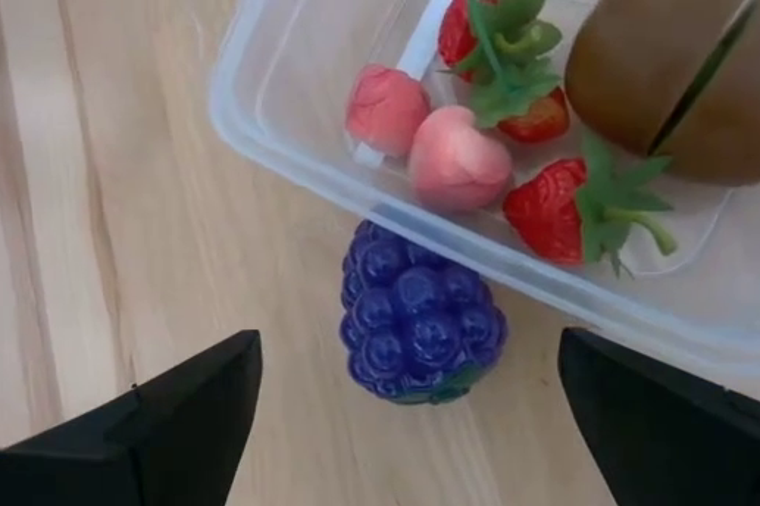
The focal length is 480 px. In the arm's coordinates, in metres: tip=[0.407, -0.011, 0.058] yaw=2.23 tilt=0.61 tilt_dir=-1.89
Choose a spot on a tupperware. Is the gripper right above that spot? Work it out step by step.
Tupperware: pixel (722, 308)
Spot straight below the gripper: (426, 346)
Offset right in the image ≈ 0.079 m
Offset up in the image ≈ 0.011 m
Image right, in the arm's axes = (cos(yaw), sin(yaw)) = (cos(2.23), sin(2.23)) = (-0.612, 0.790)
Image up, in the arm's axes = (-sin(yaw), cos(yaw)) = (-0.790, -0.612)
Move = offset right × image right + offset up × image up = 0.079 × (-0.612, 0.790) + 0.011 × (-0.790, -0.612) = (-0.057, 0.056) m
Target = tip + move = (0.407, -0.011) + (-0.057, 0.056) = (0.350, 0.045) m
Length of the move = √((-0.057)² + 0.056²) = 0.080 m
Lined up (within 0.02 m)? 0.080 ≥ 0.02, so no
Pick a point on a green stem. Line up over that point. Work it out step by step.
Green stem: pixel (615, 214)
Spot straight below the gripper: (426, 346)
Offset right in the image ≈ 0.048 m
Offset up in the image ≈ 0.034 m
Image right, in the arm's axes = (cos(yaw), sin(yaw)) = (cos(2.23), sin(2.23)) = (-0.612, 0.790)
Image up, in the arm's axes = (-sin(yaw), cos(yaw)) = (-0.790, -0.612)
Move = offset right × image right + offset up × image up = 0.048 × (-0.612, 0.790) + 0.034 × (-0.790, -0.612) = (-0.056, 0.017) m
Target = tip + move = (0.407, -0.011) + (-0.056, 0.017) = (0.351, 0.006) m
Length of the move = √((-0.056)² + 0.017²) = 0.059 m
Lined up before moving (within 0.02 m)? 0.059 ≥ 0.02, so no
